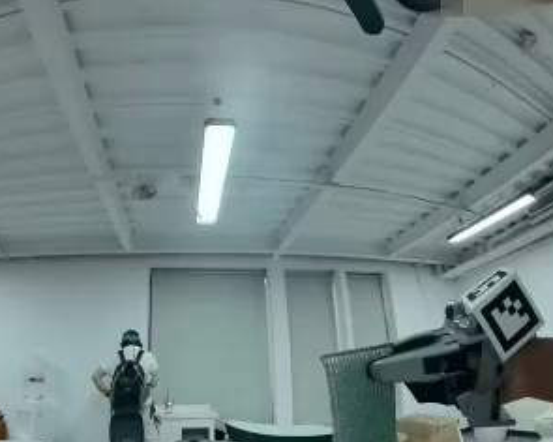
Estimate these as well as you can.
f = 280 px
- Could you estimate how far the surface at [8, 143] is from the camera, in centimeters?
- 161.8 centimeters
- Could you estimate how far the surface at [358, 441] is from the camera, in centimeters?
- 27.9 centimeters
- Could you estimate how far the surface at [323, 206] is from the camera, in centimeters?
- 310.7 centimeters
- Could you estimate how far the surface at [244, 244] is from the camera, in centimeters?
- 373.7 centimeters
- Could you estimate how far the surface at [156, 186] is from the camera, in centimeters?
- 209.1 centimeters
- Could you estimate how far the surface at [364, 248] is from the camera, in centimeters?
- 433.7 centimeters
